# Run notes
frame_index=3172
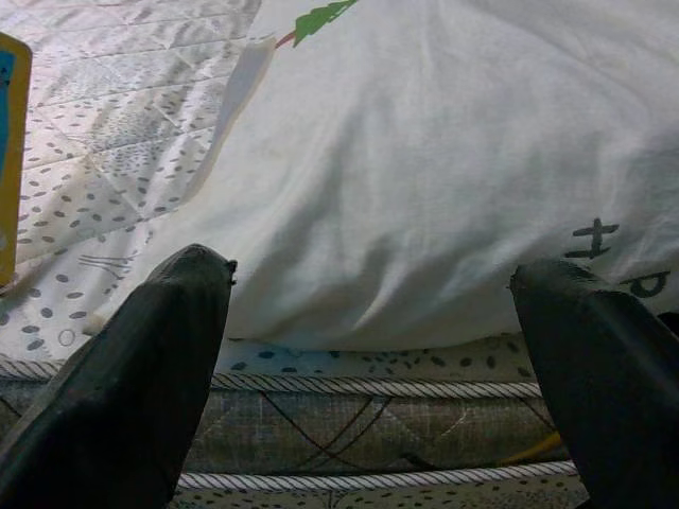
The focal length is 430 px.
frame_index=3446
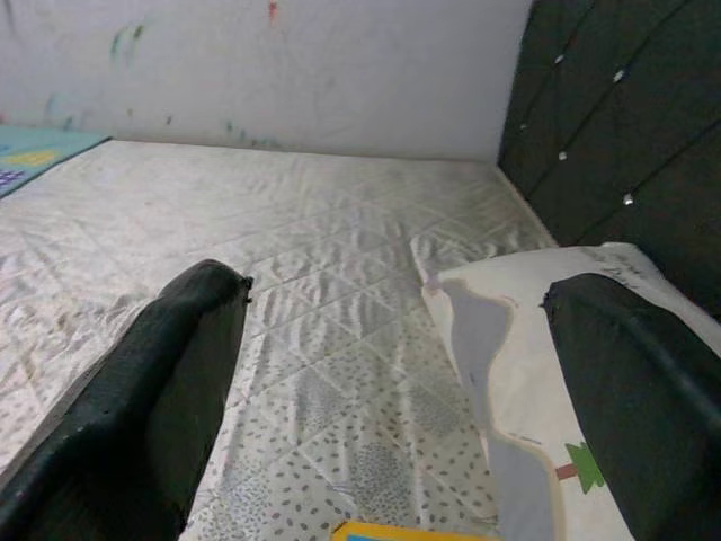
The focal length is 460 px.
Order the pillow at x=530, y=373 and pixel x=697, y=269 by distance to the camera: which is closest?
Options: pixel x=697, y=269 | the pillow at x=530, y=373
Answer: the pillow at x=530, y=373
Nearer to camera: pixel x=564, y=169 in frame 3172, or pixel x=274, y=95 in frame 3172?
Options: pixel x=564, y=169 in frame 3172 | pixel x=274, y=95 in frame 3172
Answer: pixel x=564, y=169 in frame 3172
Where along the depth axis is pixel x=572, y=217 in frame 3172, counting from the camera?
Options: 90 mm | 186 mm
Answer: 186 mm
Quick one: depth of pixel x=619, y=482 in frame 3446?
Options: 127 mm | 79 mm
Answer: 79 mm
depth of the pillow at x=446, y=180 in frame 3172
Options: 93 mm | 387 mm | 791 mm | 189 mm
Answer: 189 mm
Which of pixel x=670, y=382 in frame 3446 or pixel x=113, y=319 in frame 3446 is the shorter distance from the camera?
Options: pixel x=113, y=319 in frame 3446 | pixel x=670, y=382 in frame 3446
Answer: pixel x=670, y=382 in frame 3446
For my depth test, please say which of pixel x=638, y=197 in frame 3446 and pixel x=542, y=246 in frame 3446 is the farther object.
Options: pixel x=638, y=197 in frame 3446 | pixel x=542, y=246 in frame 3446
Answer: pixel x=542, y=246 in frame 3446
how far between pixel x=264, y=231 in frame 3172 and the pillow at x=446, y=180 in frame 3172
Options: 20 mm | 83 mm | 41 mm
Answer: 83 mm
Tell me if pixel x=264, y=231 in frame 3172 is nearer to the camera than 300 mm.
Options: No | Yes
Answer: Yes
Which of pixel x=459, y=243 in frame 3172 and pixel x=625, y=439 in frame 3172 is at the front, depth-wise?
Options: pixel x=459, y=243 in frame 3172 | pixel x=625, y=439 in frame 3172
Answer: pixel x=625, y=439 in frame 3172
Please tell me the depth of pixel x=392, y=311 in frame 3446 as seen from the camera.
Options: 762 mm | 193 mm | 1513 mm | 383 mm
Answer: 762 mm
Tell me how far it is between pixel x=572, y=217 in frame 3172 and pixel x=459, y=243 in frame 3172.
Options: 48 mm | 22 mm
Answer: 48 mm
